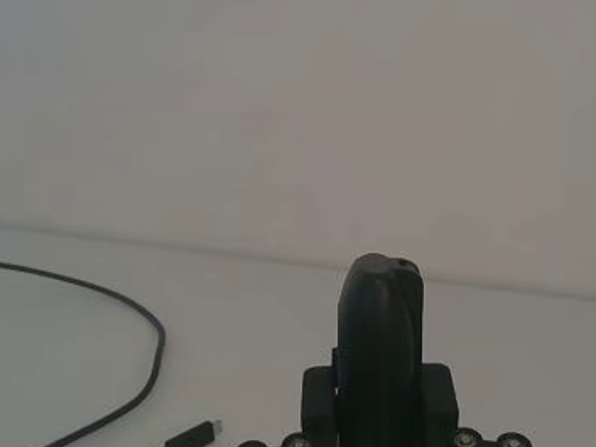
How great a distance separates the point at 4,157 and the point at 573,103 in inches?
20.55

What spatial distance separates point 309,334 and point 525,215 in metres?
0.206

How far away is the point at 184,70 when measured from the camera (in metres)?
0.569

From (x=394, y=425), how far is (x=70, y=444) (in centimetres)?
25.7

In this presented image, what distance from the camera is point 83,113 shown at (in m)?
0.620

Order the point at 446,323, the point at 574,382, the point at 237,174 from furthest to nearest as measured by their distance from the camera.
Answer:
the point at 237,174 → the point at 446,323 → the point at 574,382

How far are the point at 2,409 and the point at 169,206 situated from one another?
10.91 inches

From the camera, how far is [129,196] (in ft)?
2.103

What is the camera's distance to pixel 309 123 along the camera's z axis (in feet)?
1.812

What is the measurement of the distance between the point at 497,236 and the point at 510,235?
0.011m

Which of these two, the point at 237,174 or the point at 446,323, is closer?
the point at 446,323

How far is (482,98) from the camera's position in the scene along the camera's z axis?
0.498 m

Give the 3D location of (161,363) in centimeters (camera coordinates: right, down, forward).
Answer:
(-8.7, 9.1, 43.0)

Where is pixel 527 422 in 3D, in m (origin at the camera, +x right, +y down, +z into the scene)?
(0.127, 0.111, 0.353)

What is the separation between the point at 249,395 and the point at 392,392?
252 mm

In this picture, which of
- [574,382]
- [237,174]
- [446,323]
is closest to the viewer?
[574,382]

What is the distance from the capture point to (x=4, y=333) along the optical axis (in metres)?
0.469

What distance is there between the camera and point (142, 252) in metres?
0.592

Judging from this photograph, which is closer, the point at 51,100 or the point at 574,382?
the point at 574,382

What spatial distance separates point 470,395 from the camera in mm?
379

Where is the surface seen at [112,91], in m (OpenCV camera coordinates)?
(-0.161, -0.114, 0.601)

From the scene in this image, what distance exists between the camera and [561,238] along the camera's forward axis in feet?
1.706

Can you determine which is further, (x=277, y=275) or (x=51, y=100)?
(x=51, y=100)
